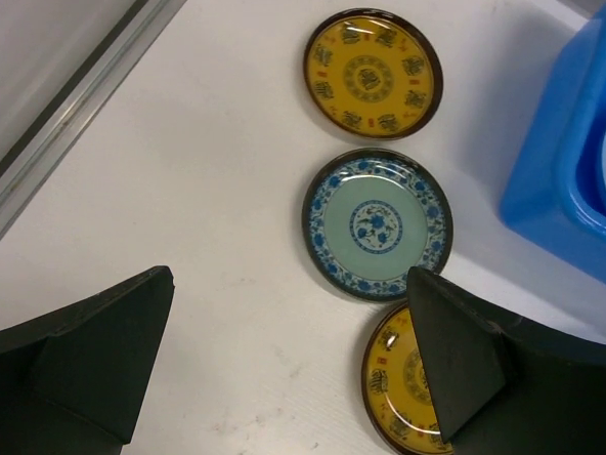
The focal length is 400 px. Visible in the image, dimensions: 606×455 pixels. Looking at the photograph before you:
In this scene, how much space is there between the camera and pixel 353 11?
42.5 centimetres

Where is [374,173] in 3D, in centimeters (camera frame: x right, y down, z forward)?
(7.1, -5.4, 40.1)

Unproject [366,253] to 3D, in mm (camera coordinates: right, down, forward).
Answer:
(62, 25, 384)

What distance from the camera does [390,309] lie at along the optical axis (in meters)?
0.374

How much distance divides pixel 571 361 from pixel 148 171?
37.0cm

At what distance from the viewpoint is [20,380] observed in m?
0.070

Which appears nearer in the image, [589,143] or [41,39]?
[41,39]

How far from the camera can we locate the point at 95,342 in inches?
3.73

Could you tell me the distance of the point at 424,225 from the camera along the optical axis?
0.396 m

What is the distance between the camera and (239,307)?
360 mm

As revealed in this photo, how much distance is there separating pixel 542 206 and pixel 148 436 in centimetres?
38.2

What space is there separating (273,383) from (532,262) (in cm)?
29.2

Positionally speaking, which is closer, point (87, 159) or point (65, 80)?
point (87, 159)

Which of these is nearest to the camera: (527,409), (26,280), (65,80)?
(527,409)

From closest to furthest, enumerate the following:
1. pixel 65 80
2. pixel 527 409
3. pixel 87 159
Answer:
pixel 527 409 → pixel 87 159 → pixel 65 80

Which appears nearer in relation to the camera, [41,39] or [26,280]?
[26,280]

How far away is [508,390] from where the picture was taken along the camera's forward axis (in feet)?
0.252

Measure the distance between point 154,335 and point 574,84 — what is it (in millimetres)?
384

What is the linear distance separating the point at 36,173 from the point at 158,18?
0.635 ft

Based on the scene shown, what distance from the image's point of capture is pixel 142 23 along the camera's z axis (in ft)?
1.327

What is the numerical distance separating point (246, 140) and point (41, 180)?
18.7 cm

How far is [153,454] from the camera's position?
1.075 ft

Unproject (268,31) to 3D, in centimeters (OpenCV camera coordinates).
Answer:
(-3.6, -20.5, 41.9)
